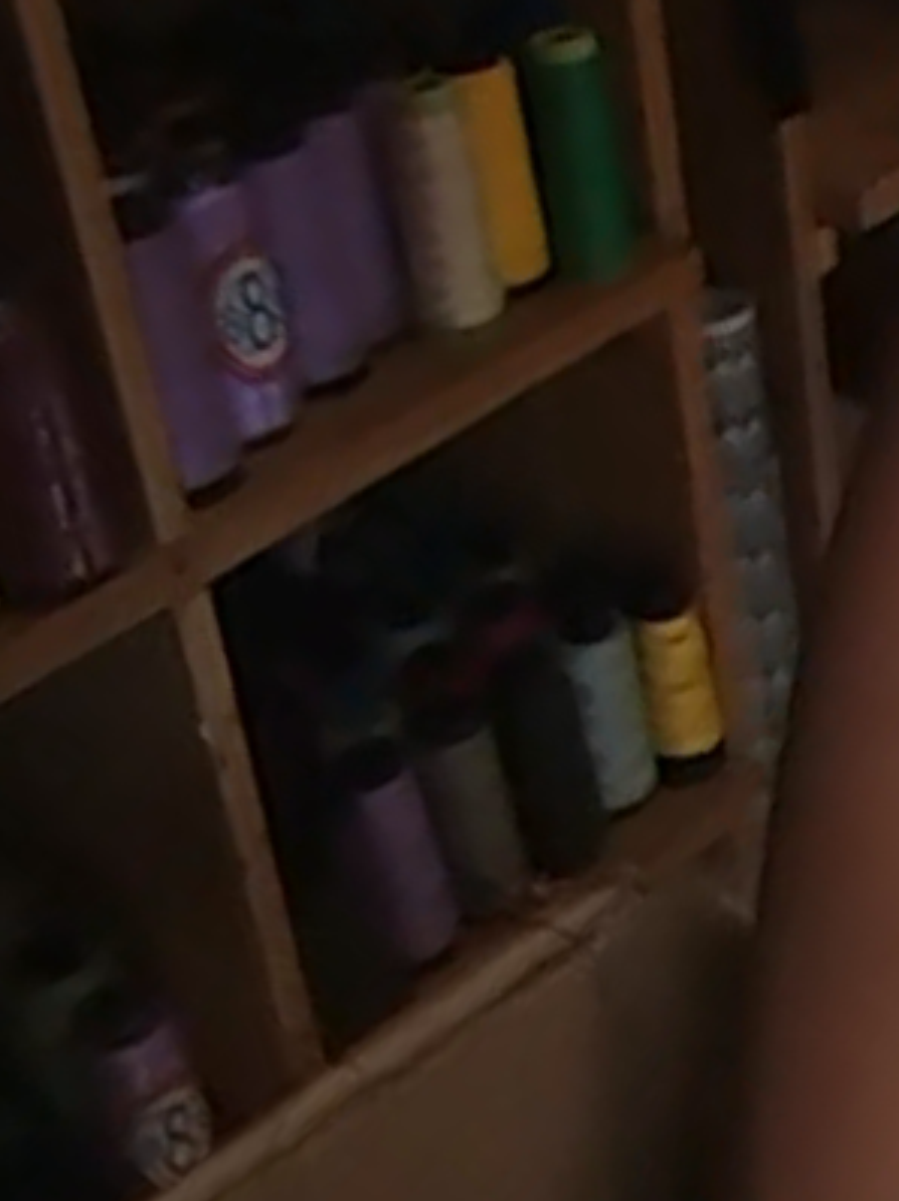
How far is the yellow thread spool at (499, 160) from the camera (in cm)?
95.0
